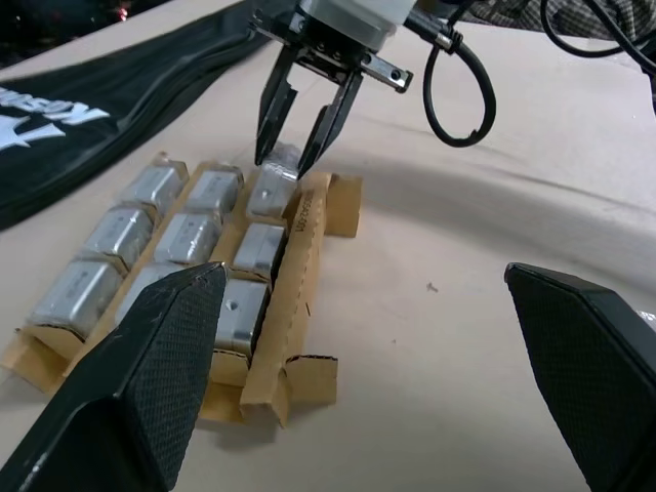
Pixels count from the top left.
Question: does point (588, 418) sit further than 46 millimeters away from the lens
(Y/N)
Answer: Y

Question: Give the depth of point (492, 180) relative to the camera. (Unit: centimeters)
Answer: I'd say 35.3 centimeters.

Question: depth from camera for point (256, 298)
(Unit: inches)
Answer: Looks like 8.1 inches.

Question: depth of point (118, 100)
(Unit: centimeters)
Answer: About 40.2 centimeters from the camera.

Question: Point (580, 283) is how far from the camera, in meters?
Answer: Its depth is about 0.079 meters.

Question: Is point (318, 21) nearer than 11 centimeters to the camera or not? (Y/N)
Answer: N

